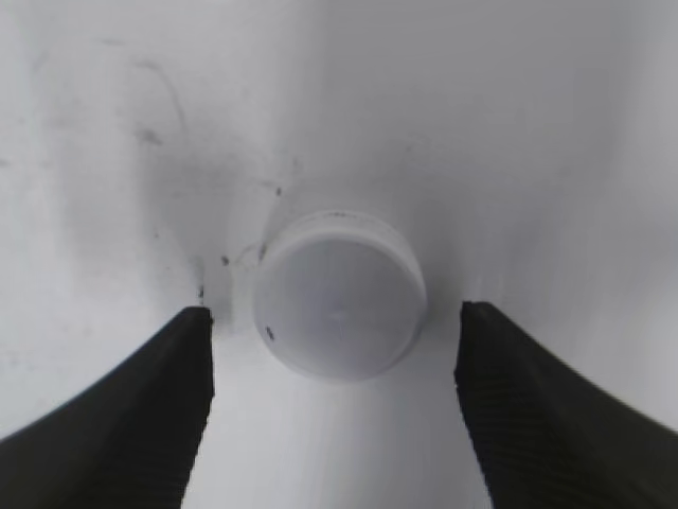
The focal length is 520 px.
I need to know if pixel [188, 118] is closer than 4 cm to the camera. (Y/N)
N

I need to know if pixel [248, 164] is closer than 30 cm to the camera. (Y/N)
Y

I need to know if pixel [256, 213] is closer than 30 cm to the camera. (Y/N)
Y

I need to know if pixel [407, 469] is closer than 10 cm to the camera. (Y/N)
N

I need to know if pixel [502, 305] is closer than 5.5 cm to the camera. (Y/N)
N

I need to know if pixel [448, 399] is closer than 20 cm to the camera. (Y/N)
Y

